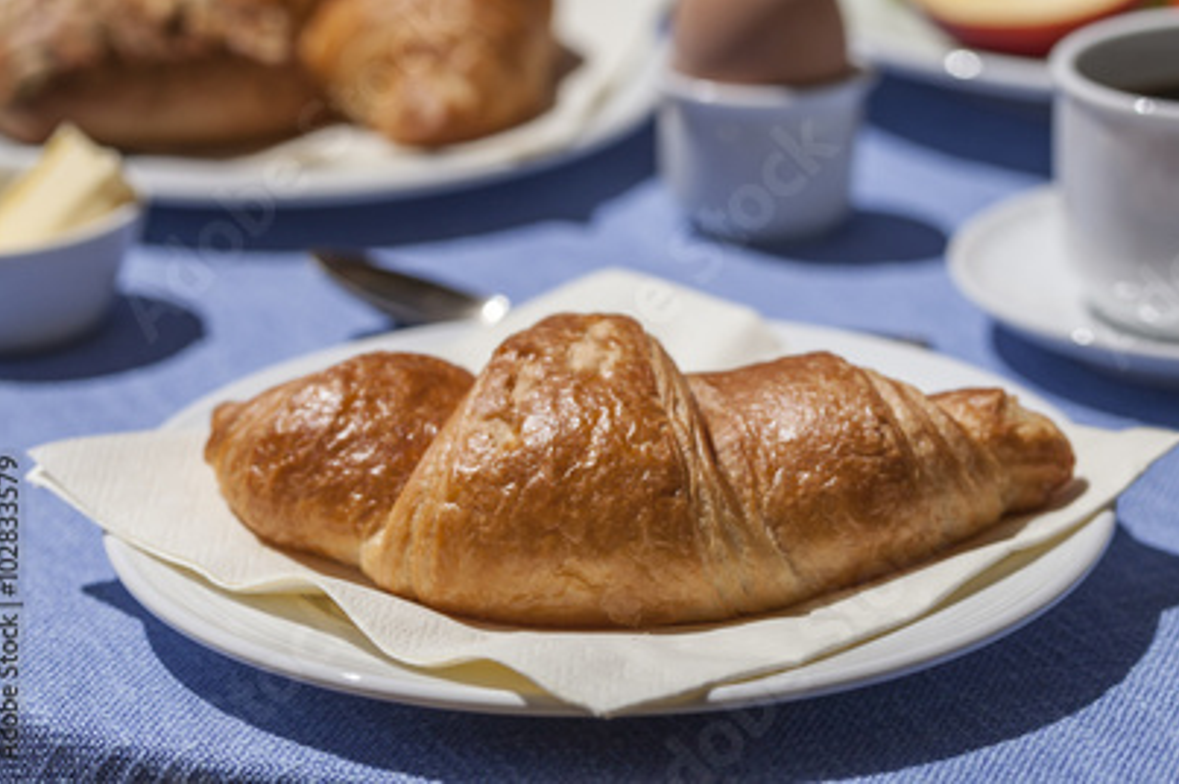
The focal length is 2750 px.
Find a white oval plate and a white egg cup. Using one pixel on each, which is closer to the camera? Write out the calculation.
White oval plate: at (378, 674), depth ≈ 42.9 cm
White egg cup: at (762, 153), depth ≈ 65.5 cm
Compare the depths: 42.9 < 65.5
Closer: white oval plate
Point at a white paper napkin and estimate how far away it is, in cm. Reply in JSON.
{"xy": [569, 668], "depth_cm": 42.5}
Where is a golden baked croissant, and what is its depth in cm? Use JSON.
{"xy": [624, 475], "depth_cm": 44.5}
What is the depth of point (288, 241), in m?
0.657
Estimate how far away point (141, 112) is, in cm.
70.3
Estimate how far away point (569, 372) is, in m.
0.459
